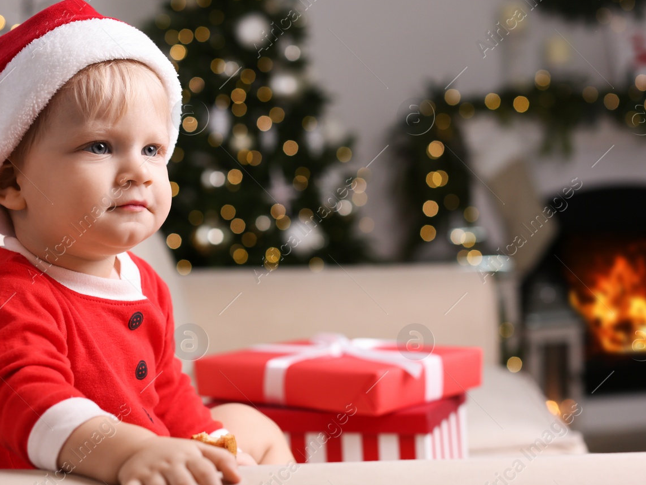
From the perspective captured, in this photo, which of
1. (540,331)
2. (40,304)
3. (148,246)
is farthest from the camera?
(540,331)

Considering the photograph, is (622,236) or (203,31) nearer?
(203,31)

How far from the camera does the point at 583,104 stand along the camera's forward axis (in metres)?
3.00

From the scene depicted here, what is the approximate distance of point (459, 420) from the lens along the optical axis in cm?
109

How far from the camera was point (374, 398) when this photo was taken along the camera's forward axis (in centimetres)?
88

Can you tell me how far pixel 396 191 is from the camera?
126 inches

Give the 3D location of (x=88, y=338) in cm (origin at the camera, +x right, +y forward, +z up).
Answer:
(-23, 67, -9)

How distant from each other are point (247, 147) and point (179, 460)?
6.83 feet

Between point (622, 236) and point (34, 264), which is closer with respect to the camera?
point (34, 264)

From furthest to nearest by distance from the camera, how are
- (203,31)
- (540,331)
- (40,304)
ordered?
(540,331) > (203,31) > (40,304)

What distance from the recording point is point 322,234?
260 cm

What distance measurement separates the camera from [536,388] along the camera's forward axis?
61.2 inches

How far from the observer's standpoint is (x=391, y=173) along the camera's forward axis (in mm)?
3249

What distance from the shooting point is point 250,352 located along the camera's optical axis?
1.08m

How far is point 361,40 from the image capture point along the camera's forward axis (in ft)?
10.7

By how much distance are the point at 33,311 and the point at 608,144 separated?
301 cm

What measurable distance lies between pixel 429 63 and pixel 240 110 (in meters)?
1.20

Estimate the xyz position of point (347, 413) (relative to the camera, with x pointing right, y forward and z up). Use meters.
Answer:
(0.03, 0.93, -0.23)

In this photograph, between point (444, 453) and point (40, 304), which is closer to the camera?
point (40, 304)

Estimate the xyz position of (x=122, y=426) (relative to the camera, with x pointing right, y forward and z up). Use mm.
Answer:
(-153, 523, -140)

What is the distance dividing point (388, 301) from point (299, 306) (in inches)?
8.6

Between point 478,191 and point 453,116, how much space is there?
35 centimetres

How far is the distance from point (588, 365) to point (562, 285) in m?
0.38
